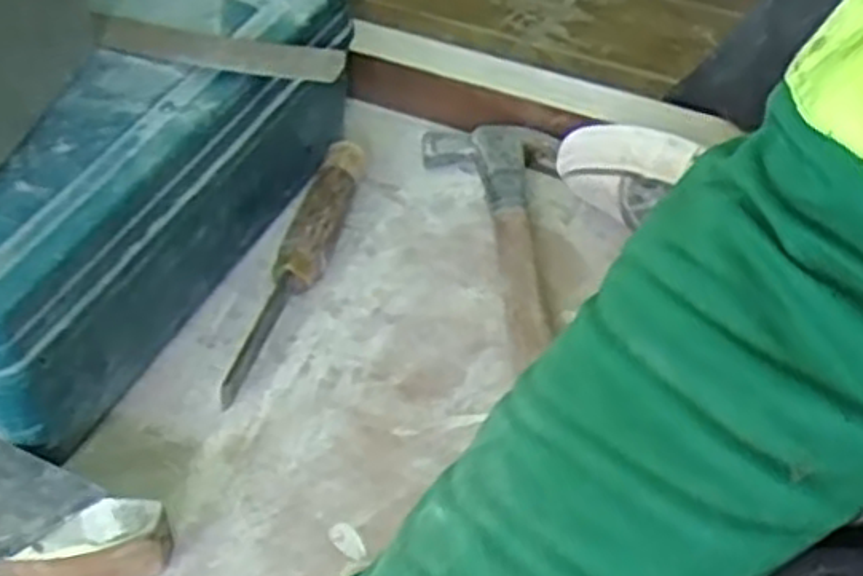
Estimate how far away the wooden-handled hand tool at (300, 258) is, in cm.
57.9
